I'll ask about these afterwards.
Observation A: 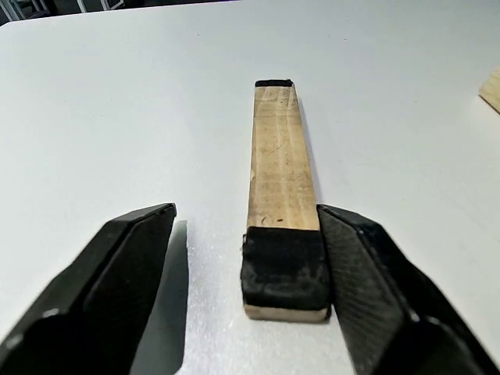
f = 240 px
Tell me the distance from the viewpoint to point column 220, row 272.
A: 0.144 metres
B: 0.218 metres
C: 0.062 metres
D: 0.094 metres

D

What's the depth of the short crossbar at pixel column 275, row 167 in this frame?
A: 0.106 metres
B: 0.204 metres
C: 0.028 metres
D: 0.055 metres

A

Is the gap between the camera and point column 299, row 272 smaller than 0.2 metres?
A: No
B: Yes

B

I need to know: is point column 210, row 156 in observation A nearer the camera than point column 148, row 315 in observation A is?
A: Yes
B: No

B

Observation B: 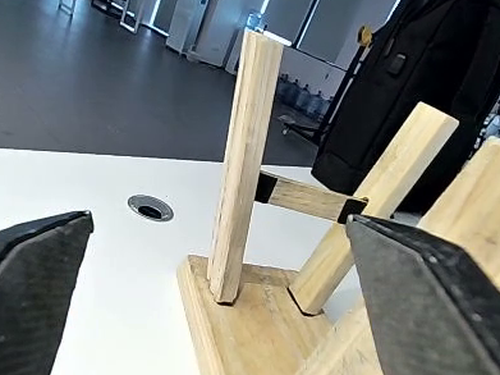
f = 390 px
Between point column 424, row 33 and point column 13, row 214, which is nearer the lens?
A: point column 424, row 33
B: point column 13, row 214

B

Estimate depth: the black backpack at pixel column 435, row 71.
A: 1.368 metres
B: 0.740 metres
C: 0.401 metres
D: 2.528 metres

B

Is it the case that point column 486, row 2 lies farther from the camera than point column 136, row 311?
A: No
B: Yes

B

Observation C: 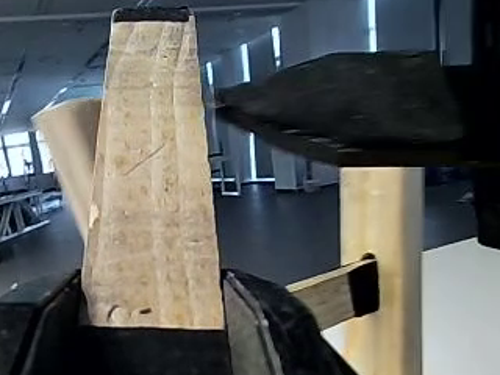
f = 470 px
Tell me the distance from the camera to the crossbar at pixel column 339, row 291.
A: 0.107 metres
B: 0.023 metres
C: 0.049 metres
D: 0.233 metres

D

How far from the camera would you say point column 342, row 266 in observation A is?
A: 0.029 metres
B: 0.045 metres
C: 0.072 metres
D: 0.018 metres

C

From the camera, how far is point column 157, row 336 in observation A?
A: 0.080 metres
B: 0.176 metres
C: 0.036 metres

A

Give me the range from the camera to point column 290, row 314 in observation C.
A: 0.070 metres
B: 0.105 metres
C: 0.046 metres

A

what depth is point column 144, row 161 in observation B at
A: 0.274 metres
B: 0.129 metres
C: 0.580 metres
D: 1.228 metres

C

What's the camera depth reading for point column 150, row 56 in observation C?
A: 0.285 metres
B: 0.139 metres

B

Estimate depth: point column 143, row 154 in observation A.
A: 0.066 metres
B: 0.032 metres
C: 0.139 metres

C

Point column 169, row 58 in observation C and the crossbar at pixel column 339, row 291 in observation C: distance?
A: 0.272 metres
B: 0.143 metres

B

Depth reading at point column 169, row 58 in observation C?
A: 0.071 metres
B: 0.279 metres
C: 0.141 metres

C

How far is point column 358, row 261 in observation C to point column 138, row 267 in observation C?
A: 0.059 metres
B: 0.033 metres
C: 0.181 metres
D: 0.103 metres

C

